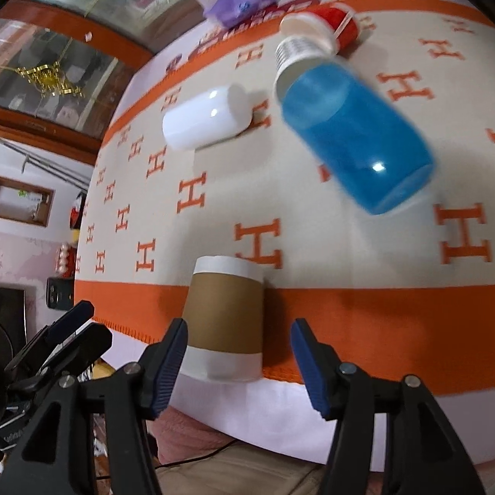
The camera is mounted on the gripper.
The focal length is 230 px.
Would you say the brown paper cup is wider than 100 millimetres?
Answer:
No
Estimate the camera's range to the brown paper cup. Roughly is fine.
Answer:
153 millimetres
